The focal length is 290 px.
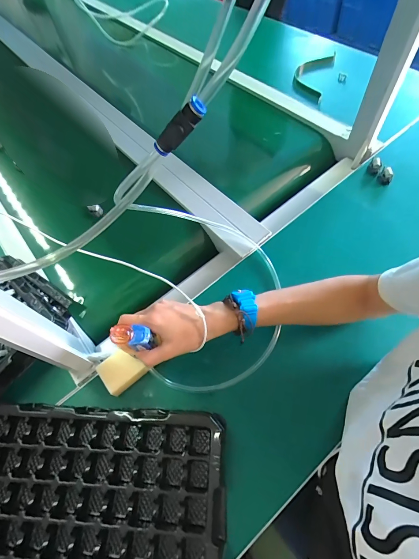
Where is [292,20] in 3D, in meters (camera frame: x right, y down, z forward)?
(0.464, -1.450, 1.623)

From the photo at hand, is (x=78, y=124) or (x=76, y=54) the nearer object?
(x=78, y=124)

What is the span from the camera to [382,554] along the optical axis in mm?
209

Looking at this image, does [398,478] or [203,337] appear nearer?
[398,478]

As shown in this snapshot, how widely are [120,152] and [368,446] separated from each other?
753 mm

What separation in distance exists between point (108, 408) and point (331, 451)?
1.037ft

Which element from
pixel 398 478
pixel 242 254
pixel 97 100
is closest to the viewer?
pixel 398 478

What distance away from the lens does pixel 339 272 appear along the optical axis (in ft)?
2.134

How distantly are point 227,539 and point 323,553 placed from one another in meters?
0.135

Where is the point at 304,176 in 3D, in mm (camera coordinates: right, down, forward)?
(241, -262, 736)

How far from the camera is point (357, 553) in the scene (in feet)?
0.764

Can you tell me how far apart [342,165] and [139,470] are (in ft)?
2.269

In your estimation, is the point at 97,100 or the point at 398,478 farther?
the point at 97,100

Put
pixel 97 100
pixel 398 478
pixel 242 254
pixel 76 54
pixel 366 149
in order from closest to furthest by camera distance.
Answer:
pixel 398 478 < pixel 242 254 < pixel 366 149 < pixel 97 100 < pixel 76 54

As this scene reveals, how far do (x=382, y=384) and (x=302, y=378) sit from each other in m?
0.107

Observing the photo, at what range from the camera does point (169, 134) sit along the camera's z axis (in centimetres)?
21.7

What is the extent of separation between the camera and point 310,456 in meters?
0.383

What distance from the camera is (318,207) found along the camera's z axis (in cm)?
59.1

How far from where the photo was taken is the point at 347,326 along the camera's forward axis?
0.431 m

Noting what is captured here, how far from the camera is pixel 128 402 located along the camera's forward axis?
43.2cm

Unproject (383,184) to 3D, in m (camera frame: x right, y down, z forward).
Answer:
(0.350, -0.191, 0.583)

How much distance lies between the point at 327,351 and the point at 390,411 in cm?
15.2

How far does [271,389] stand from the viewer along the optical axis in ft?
1.399
